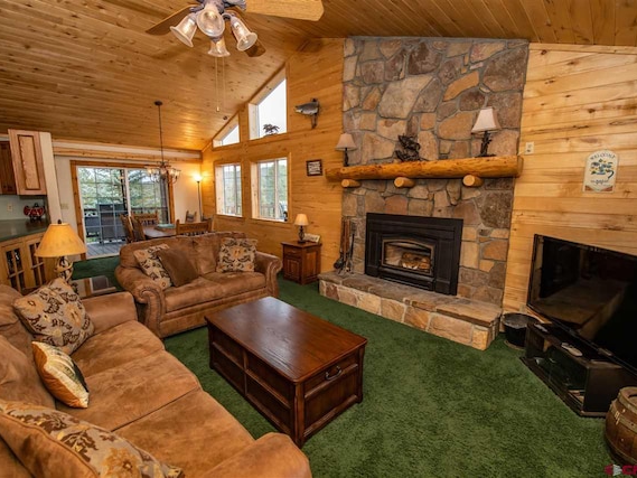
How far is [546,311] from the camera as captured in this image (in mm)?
2550

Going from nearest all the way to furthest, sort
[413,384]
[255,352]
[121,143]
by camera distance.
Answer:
[255,352], [413,384], [121,143]

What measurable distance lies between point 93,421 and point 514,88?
3908 millimetres

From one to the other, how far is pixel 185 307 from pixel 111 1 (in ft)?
11.1

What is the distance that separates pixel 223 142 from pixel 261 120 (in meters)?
1.44

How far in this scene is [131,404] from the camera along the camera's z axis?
1.42 meters

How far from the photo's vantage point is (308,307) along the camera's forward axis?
380cm

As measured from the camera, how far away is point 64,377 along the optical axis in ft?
4.43

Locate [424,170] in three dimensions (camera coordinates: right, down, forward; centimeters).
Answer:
(114, -73, 336)

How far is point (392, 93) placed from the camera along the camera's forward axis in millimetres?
3863

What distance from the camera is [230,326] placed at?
2.22 m

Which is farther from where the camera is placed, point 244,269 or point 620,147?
point 244,269

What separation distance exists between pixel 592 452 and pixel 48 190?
634 cm

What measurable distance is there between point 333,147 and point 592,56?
2.86m

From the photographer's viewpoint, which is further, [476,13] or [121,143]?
[121,143]

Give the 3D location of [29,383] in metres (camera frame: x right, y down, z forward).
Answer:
(-1.21, 0.61, 1.27)

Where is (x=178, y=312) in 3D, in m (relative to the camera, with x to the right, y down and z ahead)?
(-1.35, 0.71, 2.96)

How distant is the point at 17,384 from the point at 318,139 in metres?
4.32

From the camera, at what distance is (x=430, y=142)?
11.7 ft

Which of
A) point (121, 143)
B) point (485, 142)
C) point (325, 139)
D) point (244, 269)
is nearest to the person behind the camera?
point (485, 142)

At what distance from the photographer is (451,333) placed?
3036 mm

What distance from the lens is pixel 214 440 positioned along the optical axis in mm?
1233

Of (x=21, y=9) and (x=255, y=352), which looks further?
(x=21, y=9)
